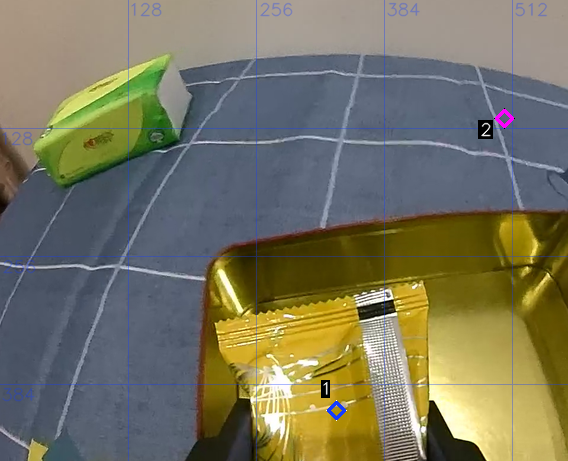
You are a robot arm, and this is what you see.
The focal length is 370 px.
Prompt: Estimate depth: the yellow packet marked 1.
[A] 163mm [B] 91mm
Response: [B] 91mm

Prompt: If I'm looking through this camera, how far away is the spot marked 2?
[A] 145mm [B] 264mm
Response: [B] 264mm

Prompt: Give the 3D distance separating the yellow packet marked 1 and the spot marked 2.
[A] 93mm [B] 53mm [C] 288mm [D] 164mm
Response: [C] 288mm

